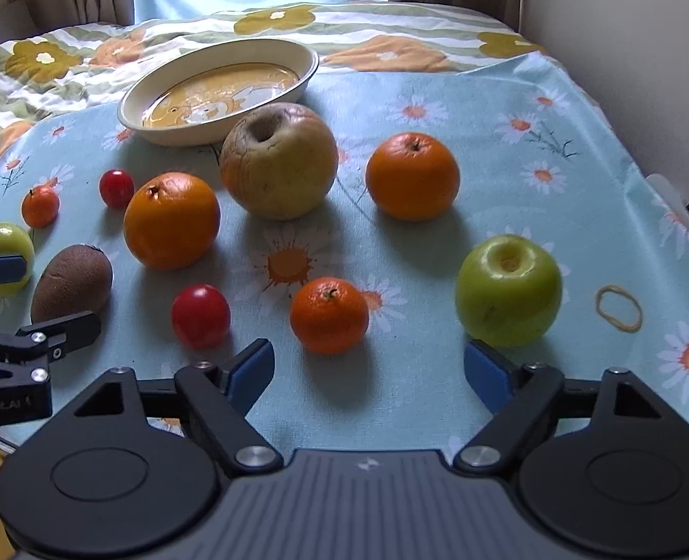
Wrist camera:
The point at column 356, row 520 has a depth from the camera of 1.8 inches.
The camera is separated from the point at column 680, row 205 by 7.1 inches.
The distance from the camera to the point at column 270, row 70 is 14.2 inches.
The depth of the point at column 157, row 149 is 11.7 inches.
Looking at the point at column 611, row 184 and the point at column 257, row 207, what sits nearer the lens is the point at column 257, row 207.
